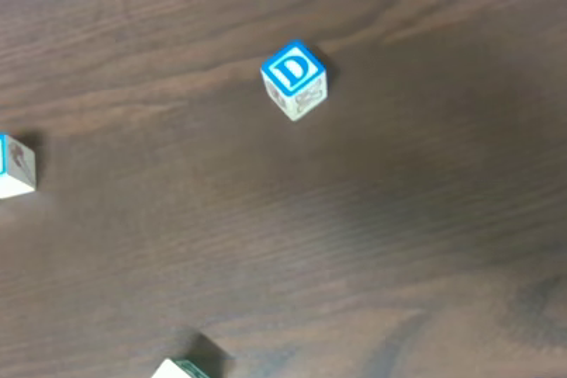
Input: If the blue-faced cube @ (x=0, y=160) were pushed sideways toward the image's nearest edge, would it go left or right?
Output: left
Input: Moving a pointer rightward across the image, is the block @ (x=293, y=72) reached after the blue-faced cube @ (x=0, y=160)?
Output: yes
